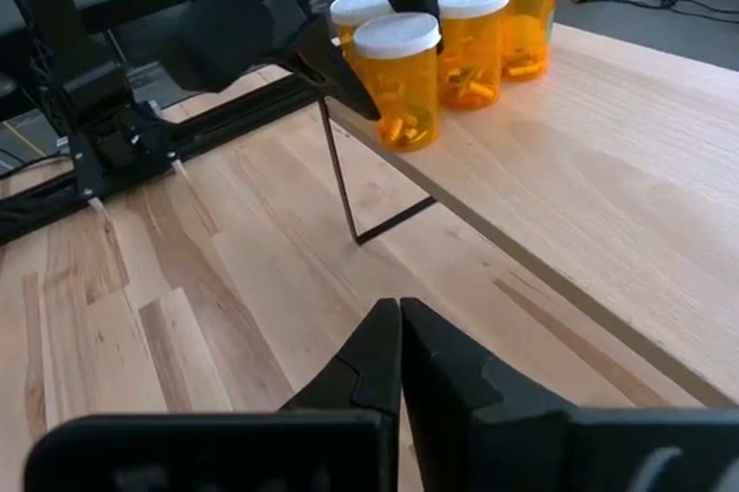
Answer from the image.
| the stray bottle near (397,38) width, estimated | 1.5 inches |
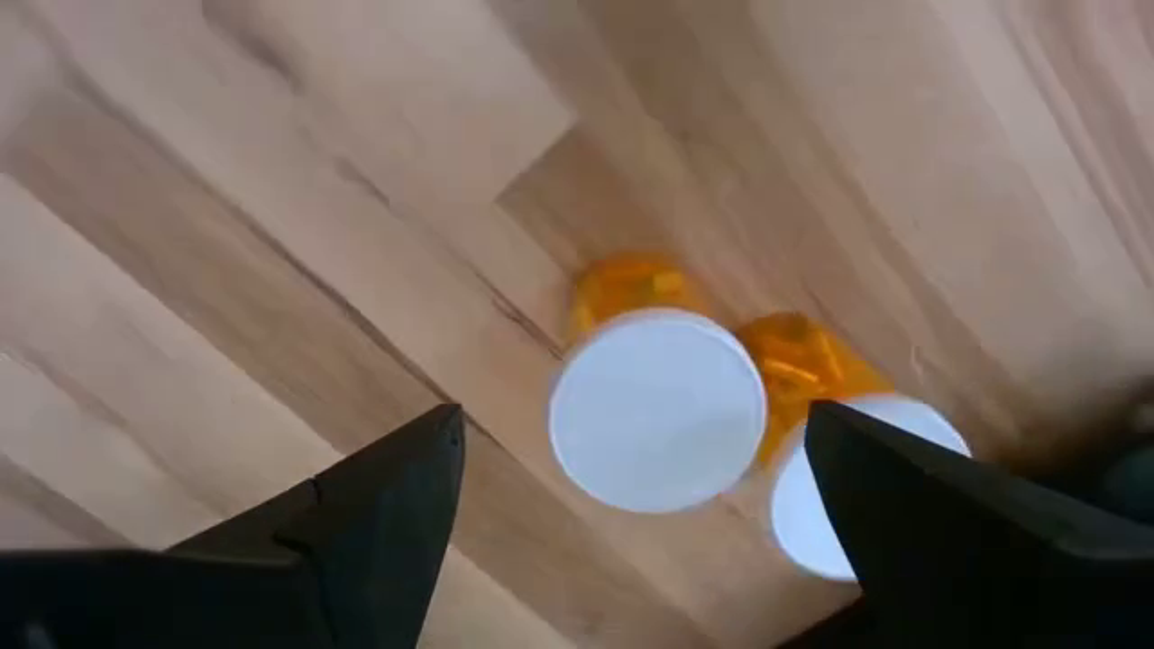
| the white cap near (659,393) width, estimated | 1.7 inches |
